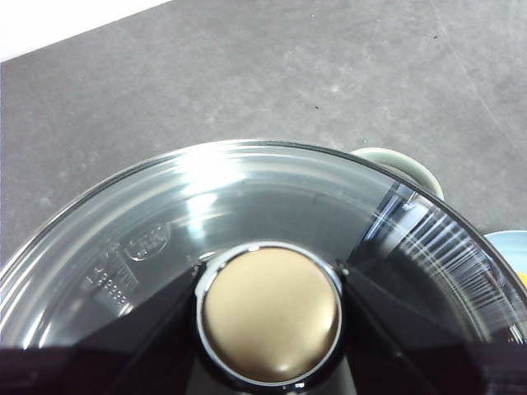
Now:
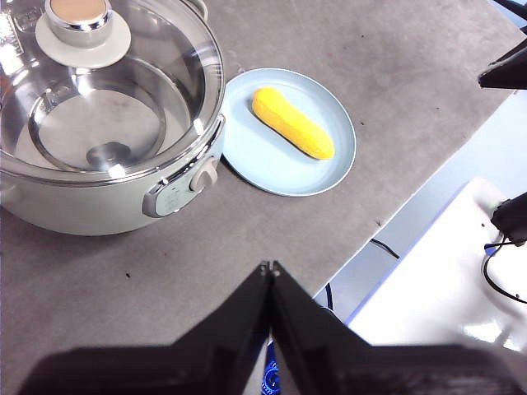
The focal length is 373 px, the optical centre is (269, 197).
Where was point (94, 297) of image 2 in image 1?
out of view
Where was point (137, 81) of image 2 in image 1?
hidden
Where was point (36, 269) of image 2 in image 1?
out of view
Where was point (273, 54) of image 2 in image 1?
[484, 196]
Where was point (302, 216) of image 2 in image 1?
out of view
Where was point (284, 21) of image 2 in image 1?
[486, 142]
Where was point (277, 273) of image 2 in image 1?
on the gripper
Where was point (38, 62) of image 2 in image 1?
hidden
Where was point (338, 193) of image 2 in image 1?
out of view
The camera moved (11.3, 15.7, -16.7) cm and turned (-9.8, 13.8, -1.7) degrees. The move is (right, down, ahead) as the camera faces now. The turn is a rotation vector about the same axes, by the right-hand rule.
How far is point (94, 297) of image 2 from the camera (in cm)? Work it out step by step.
In image 1: out of view, so can't triangulate
Estimated depth ≈ 37.9 cm
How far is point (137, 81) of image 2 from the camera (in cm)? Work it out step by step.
In image 1: hidden, so can't triangulate
Estimated depth ≈ 42.7 cm
